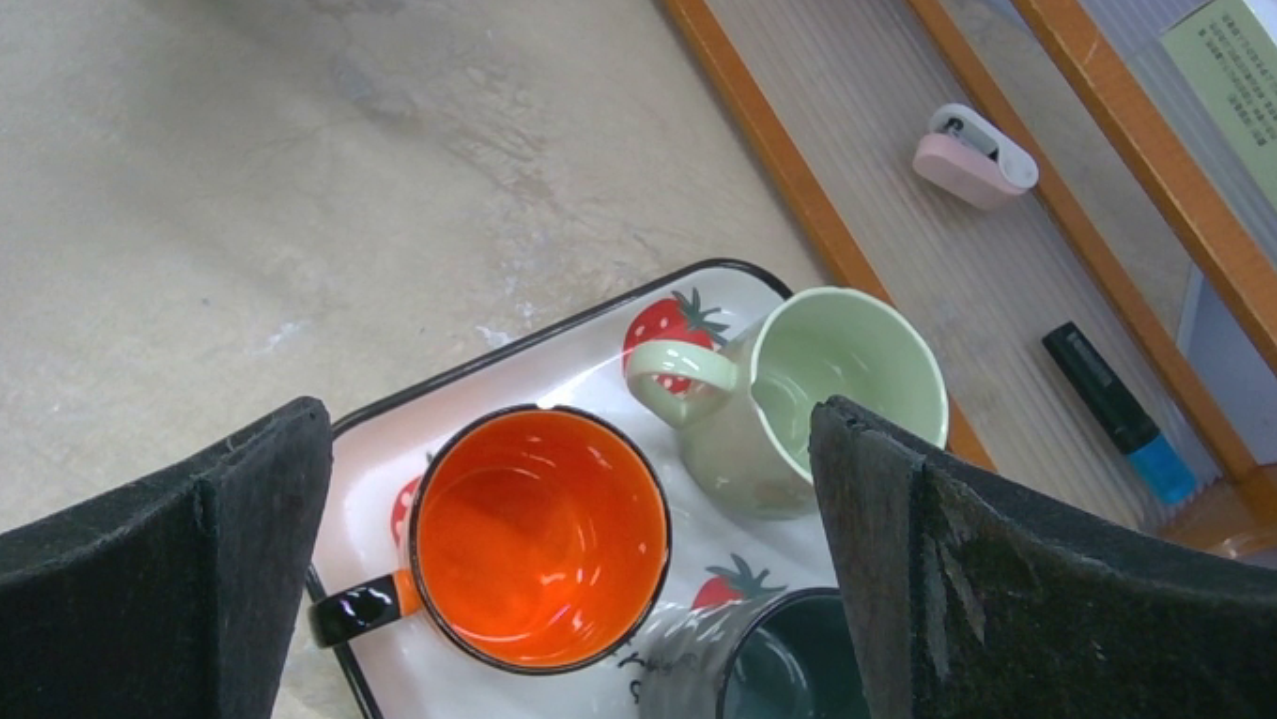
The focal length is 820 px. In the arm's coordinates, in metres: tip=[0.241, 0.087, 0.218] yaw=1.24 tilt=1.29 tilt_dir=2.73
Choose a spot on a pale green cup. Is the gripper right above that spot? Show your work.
Pale green cup: at (830, 344)
Where the gripper would land: (445, 546)
Error right in the image ≈ 0.158 m
Error up in the image ≈ 0.085 m
Image right, in the arm's axes = (cos(yaw), sin(yaw)) = (cos(1.24), sin(1.24)) = (0.325, 0.946)
Image up, in the arm's axes = (-sin(yaw), cos(yaw)) = (-0.946, 0.325)
Move = error right × image right + error up × image up = 0.158 × (0.325, 0.946) + 0.085 × (-0.946, 0.325) = (-0.029, 0.177) m
New position = tip + move = (0.241, 0.087) + (-0.029, 0.177) = (0.212, 0.264) m
Length of the move = √((-0.029)² + 0.177²) = 0.179 m
Lined up (within 0.02 m)? 0.179 ≥ 0.02, so no
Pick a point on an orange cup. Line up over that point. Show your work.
Orange cup: at (532, 573)
Where the gripper would land: (445, 546)
Error right in the image ≈ 0.036 m
Error up in the image ≈ -0.011 m
Image right, in the arm's axes = (cos(yaw), sin(yaw)) = (cos(1.24), sin(1.24)) = (0.325, 0.946)
Image up, in the arm's axes = (-sin(yaw), cos(yaw)) = (-0.946, 0.325)
Move = error right × image right + error up × image up = 0.036 × (0.325, 0.946) + (-0.011) × (-0.946, 0.325) = (0.022, 0.030) m
New position = tip + move = (0.241, 0.087) + (0.022, 0.030) = (0.263, 0.117) m
Length of the move = √(0.022² + 0.030²) = 0.037 m
Lined up already (within 0.02 m)? 0.037 ≥ 0.02, so no
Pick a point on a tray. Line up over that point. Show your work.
Tray: at (455, 710)
Where the gripper would land: (445, 546)
Error right in the image ≈ 0.008 m
Error up in the image ≈ -0.063 m
Image right, in the arm's axes = (cos(yaw), sin(yaw)) = (cos(1.24), sin(1.24)) = (0.325, 0.946)
Image up, in the arm's axes = (-sin(yaw), cos(yaw)) = (-0.946, 0.325)
Move = error right × image right + error up × image up = 0.008 × (0.325, 0.946) + (-0.063) × (-0.946, 0.325) = (0.062, -0.013) m
New position = tip + move = (0.241, 0.087) + (0.062, -0.013) = (0.303, 0.074) m
Length of the move = √(0.062² + (-0.013)²) = 0.063 m
Lined up already (within 0.02 m)? 0.063 ≥ 0.02, so no
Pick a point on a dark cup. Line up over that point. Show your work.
Dark cup: at (753, 701)
Where the gripper would land: (445, 546)
Error right in the image ≈ 0.136 m
Error up in the image ≈ -0.061 m
Image right, in the arm's axes = (cos(yaw), sin(yaw)) = (cos(1.24), sin(1.24)) = (0.325, 0.946)
Image up, in the arm's axes = (-sin(yaw), cos(yaw)) = (-0.946, 0.325)
Move = error right × image right + error up × image up = 0.136 × (0.325, 0.946) + (-0.061) × (-0.946, 0.325) = (0.102, 0.109) m
New position = tip + move = (0.241, 0.087) + (0.102, 0.109) = (0.343, 0.196) m
Length of the move = √(0.102² + 0.109²) = 0.149 m
Lined up already (within 0.02 m)? 0.149 ≥ 0.02, so no
